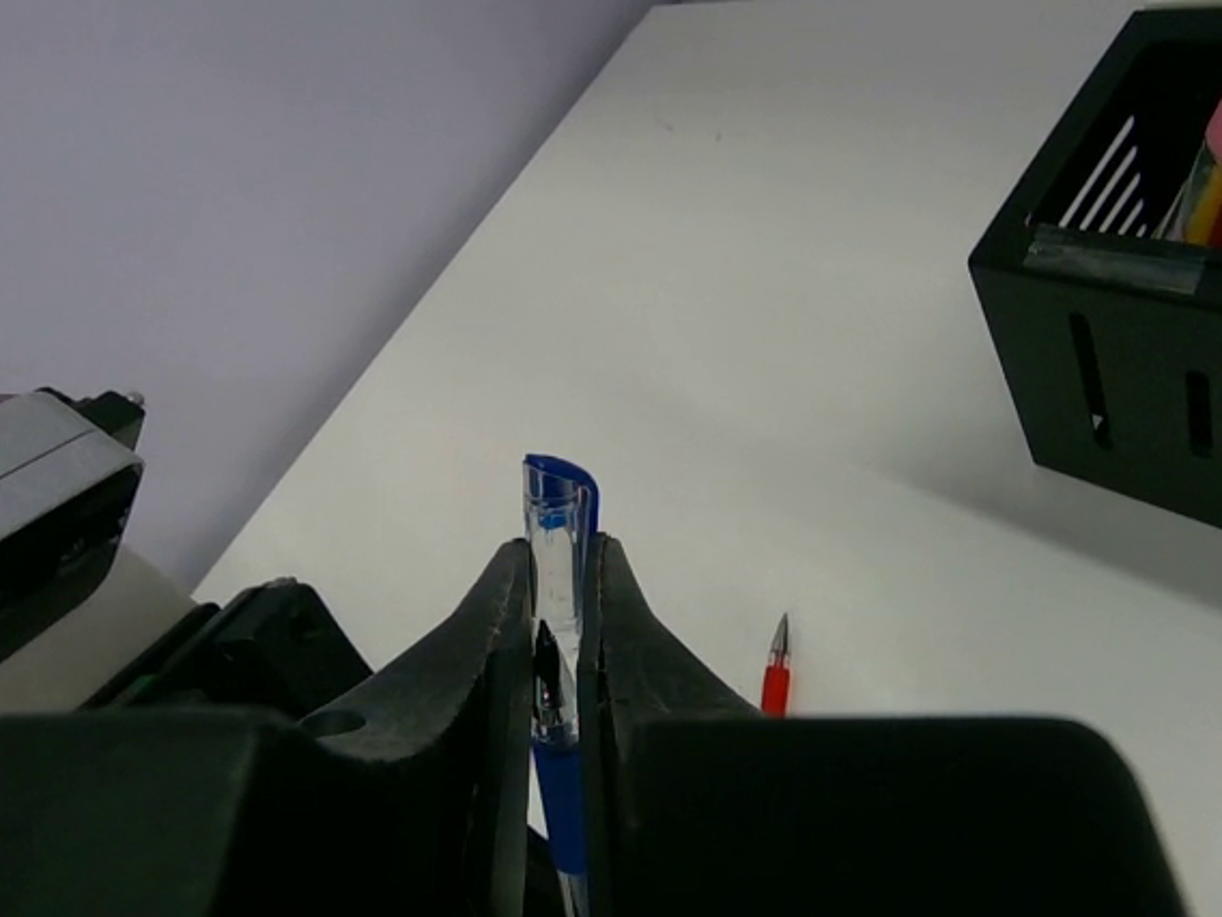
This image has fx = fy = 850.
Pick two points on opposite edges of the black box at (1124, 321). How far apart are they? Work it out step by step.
Physical size ≈ 15.8 cm
Opposite edges: (1124, 29), (1124, 491)
Apparent size = 491 - 29 = 462 px
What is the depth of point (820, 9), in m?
0.596
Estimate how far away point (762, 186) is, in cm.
52.9
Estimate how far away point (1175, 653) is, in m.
0.286
